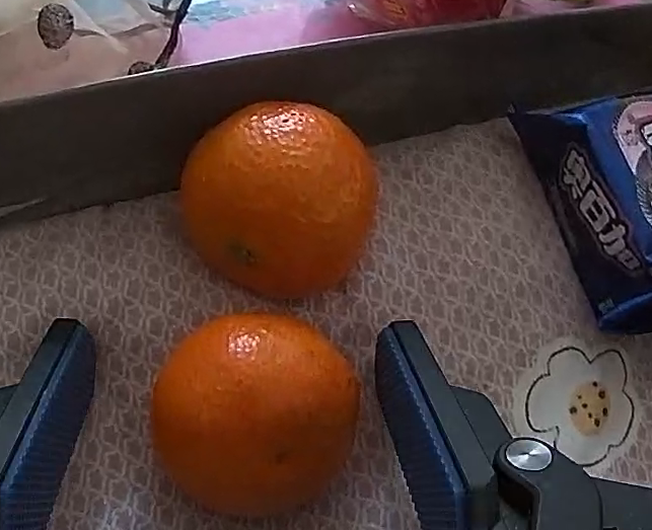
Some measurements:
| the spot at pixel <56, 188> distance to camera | 12 centimeters |
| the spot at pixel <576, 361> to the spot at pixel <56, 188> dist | 12 centimeters |
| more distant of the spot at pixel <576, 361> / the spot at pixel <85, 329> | The spot at pixel <576, 361> |
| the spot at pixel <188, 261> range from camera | 13 centimeters |
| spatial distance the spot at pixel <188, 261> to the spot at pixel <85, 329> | 3 centimeters |
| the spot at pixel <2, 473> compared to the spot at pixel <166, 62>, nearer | The spot at pixel <2, 473> |
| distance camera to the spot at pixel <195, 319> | 13 centimeters |
